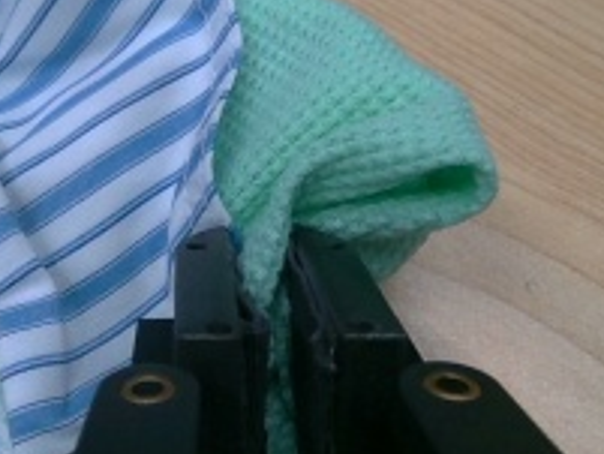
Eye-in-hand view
Q: Is point (220, 160) or is point (521, 169) the farther one from the camera? Return JSON.
A: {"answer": "point (521, 169)"}
Q: Estimate the distance that separates point (142, 133) and the green waffle cloth at (350, 163). Use mm. Return JSON.
A: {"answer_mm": 35}
